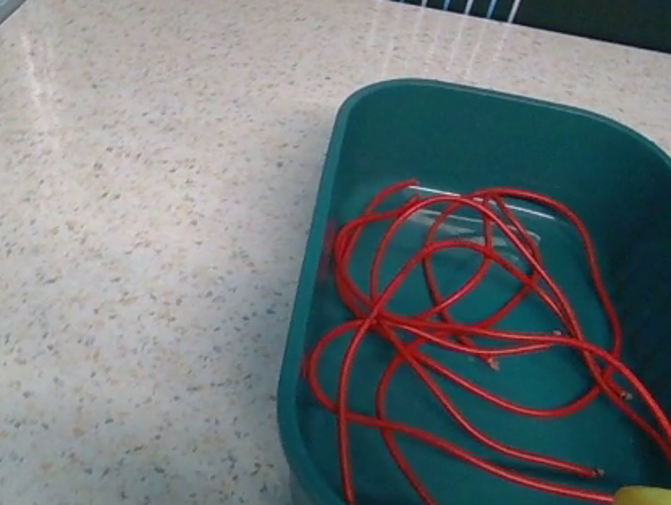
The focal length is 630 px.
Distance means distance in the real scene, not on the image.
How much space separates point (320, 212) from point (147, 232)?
11.3 cm

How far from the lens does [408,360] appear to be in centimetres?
26.9

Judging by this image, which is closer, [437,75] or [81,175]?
[81,175]

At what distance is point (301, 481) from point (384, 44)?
390mm

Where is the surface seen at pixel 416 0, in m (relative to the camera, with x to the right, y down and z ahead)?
(0.067, -0.211, 0.548)

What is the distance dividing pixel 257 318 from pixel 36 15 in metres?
0.313

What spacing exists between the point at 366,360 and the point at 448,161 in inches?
5.20

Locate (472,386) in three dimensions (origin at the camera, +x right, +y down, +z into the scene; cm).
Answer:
(5.9, 5.8, 27.4)

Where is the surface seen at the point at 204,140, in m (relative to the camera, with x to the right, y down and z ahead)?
(-0.079, -0.067, 0.375)

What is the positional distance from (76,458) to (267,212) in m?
0.162

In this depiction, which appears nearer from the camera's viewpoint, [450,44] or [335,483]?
[335,483]

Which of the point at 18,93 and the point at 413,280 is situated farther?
the point at 18,93

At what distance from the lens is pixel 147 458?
0.763 feet

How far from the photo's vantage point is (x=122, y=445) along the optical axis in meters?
0.234

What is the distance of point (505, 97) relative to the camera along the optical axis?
0.332m

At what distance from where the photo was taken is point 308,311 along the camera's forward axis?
0.695 feet

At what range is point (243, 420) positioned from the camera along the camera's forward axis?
252 mm

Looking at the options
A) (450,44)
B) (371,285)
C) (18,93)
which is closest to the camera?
(371,285)

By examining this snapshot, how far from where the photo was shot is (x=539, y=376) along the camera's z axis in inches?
11.39

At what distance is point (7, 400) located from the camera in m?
0.238

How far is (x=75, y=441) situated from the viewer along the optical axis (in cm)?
23.2

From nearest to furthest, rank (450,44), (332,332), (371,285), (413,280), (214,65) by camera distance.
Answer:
(332,332), (371,285), (413,280), (214,65), (450,44)

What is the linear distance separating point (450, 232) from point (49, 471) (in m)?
0.228
